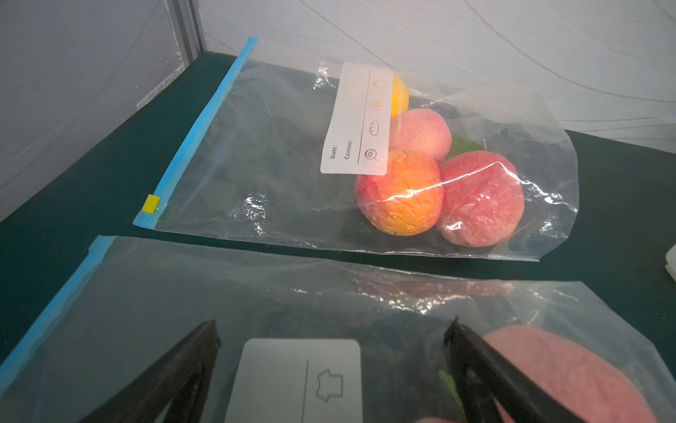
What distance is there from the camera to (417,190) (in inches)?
6.65

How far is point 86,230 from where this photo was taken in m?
0.171

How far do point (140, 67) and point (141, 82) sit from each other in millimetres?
18

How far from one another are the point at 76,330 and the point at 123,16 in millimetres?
336

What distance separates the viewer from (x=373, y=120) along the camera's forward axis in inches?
7.73

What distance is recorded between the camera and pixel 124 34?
289mm

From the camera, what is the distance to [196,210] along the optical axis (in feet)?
0.625

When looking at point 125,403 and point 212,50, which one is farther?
point 212,50

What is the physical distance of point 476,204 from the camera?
0.557 feet

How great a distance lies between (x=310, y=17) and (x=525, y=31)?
12.26 inches

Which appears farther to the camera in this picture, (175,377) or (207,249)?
(207,249)

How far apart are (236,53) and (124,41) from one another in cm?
15.3

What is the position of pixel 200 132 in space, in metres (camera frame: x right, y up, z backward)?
(-0.130, 0.065, -0.230)

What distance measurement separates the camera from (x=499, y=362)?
0.232ft

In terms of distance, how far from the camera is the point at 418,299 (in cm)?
16.9

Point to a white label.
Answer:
(296,381)

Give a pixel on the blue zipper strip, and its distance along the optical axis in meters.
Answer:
(54, 314), 0.137 meters

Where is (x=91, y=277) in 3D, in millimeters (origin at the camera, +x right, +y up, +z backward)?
(-155, -44, -151)

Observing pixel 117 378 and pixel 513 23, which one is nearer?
pixel 117 378
